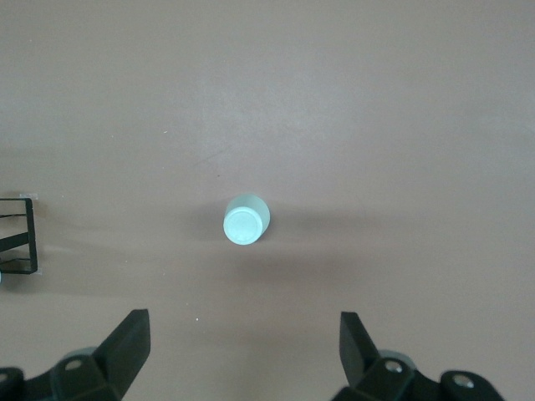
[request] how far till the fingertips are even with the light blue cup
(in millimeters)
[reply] 296 millimeters in the pointing direction.
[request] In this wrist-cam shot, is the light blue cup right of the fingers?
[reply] No
